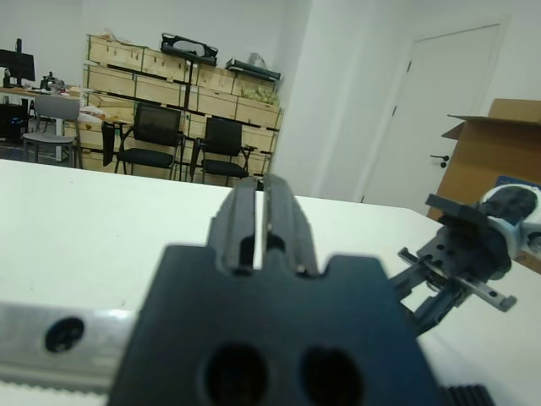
* **sensor-to-point at (x=41, y=107) distance:** 2.44 meters
* **the point at (x=367, y=122) depth:** 3.21 meters
* **closer to camera (the point at (x=127, y=198) vs the point at (x=139, y=289)):** the point at (x=139, y=289)
